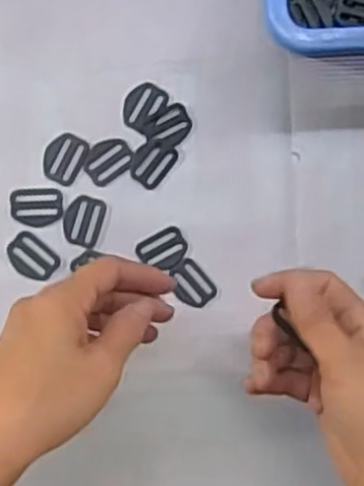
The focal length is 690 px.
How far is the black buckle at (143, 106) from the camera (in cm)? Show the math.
Edges: (154, 84), (130, 129)
Actual span ≈ 3.4 cm
Span in pixels = √((154 - 130)² + (129 - 84)²) = 51 px
Distance = focal length × actual span / span in pixels = 690 × 3.4 / 51 = 46.0 cm
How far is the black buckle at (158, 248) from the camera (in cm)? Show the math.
Edges: (138, 242), (182, 261)
Actual span ≈ 3.2 cm
Span in pixels = √((182 - 138)² + (261 - 242)²) = 48 px
Distance = focal length × actual span / span in pixels = 690 × 3.2 / 48 = 46.0 cm
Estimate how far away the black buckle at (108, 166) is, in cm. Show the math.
Edges: (87, 175), (128, 144)
Actual span ≈ 3.4 cm
Span in pixels = √((128 - 87)² + (175 - 144)²) = 51 px
Distance = focal length × actual span / span in pixels = 690 × 3.4 / 51 = 46.0 cm
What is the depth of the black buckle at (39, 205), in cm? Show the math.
Edges: (9, 207), (63, 207)
Actual span ≈ 3.5 cm
Span in pixels = 63 - 9 = 54 px
Distance = focal length × actual span / span in pixels = 690 × 3.5 / 54 = 44.7 cm
